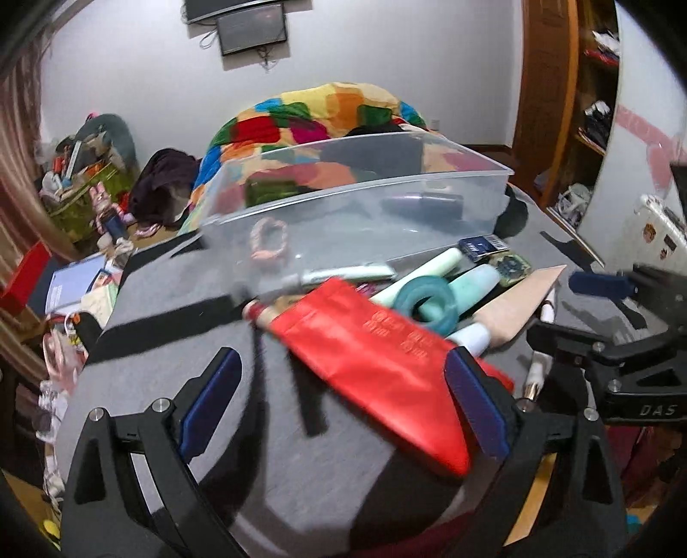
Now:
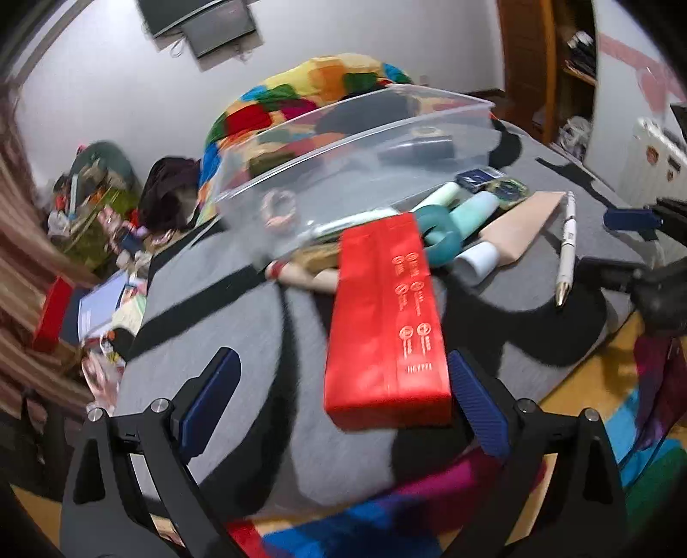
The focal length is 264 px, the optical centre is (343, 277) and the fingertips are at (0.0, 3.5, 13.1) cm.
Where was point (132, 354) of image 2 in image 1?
[92, 358]
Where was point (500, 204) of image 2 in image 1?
[501, 281]
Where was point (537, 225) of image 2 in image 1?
[533, 305]
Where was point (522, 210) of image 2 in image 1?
[521, 288]
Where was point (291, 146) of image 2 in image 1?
[293, 169]
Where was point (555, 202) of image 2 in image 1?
[552, 280]
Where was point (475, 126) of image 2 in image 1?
[486, 189]
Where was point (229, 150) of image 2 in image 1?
[231, 161]
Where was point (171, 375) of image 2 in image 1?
[129, 392]
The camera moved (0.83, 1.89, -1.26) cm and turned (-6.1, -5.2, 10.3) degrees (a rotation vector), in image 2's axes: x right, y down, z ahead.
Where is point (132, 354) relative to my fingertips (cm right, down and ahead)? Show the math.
In image 1: (92, 358)
Lens distortion: too large to triangulate
Estimated depth: about 18.9 cm
Right of the camera: about -20.8 cm
Down from the camera: about 7.6 cm
Offset = (right, down, depth) - fingertips = (-20.8, 7.6, 18.9) - (0.0, 3.5, 13.1) = (-20.8, 4.1, 5.8) cm
Between the fingers? no
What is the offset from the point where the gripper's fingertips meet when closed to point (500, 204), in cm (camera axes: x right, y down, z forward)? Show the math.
In image 1: (501, 281)
Lens distortion: too large to triangulate
Estimated depth: about 18.1 cm
Right of the camera: about 12.7 cm
Down from the camera: about -5.8 cm
Offset = (right, down, depth) - fingertips = (12.7, -5.8, 18.1) - (0.0, 3.5, 13.1) = (12.7, -9.3, 5.0) cm
Between the fingers? no
